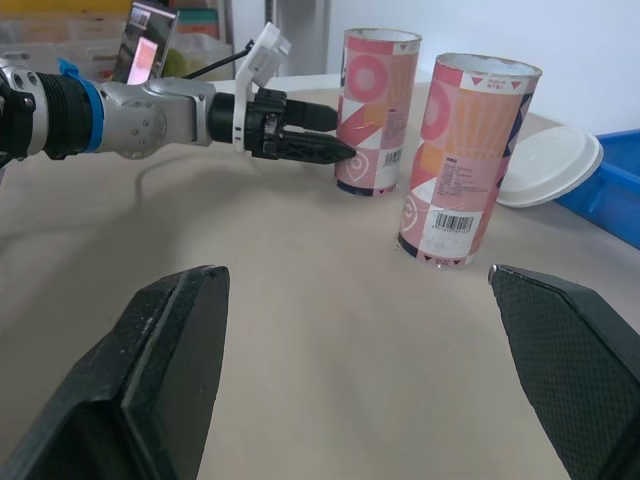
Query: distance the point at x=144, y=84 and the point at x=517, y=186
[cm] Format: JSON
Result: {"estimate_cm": 37.1}
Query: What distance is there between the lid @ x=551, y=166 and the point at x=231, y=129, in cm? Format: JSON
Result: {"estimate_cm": 31.1}
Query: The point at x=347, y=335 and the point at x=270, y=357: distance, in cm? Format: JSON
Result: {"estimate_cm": 5.1}
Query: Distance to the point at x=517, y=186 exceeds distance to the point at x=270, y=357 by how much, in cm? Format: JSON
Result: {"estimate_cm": 15.9}
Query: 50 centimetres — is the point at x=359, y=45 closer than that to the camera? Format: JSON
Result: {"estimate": true}
